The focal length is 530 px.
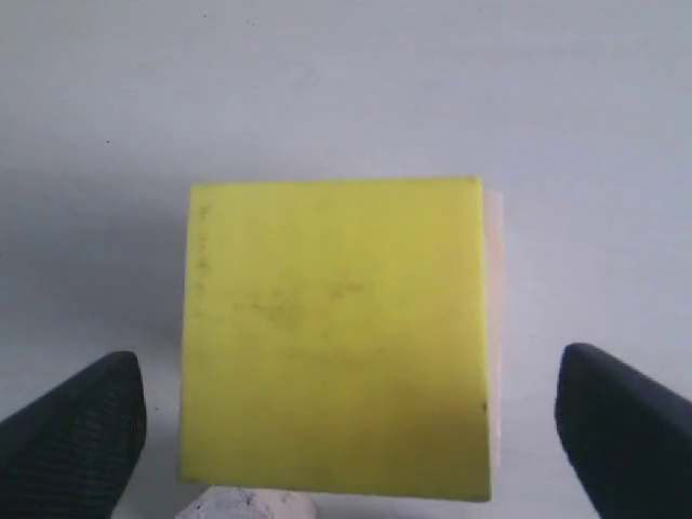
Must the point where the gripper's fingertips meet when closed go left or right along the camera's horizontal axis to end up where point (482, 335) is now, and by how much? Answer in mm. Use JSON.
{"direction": "right", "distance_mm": 24}

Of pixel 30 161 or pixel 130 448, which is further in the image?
pixel 30 161

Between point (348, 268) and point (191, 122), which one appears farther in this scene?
point (191, 122)

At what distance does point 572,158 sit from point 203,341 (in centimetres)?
18.4

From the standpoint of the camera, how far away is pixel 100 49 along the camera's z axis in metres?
0.273

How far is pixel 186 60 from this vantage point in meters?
0.265

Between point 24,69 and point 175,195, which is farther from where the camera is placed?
point 24,69

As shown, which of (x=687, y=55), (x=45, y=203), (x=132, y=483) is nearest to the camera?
(x=132, y=483)

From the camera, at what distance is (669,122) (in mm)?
224

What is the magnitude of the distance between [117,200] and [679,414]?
249 mm

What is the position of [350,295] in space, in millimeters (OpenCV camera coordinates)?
(1, 11, 102)

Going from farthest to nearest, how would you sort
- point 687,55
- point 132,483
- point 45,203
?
1. point 45,203
2. point 687,55
3. point 132,483

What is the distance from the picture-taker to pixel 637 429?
3.21 inches

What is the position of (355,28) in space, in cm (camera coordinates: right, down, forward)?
(0.5, -9.9, 25.1)

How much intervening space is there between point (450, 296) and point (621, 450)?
0.036 meters

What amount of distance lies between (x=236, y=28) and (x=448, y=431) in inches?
8.91

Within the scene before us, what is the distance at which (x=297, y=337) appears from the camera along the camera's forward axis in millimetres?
103

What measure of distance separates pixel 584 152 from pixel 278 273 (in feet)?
0.572

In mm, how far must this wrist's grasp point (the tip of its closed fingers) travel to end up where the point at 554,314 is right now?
135

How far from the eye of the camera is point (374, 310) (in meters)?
0.101

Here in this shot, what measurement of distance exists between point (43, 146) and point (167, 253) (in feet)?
0.289

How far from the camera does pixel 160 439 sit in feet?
0.348

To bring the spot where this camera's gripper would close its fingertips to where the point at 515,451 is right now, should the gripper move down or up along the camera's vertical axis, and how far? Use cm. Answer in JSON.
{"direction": "down", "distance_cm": 5.4}

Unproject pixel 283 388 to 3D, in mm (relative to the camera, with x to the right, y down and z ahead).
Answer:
(-11, 29, 102)

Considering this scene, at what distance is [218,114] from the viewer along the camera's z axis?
259 mm

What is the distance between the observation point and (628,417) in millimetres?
84

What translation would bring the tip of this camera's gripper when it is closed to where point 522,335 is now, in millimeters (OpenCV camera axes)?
(74, 7, 105)
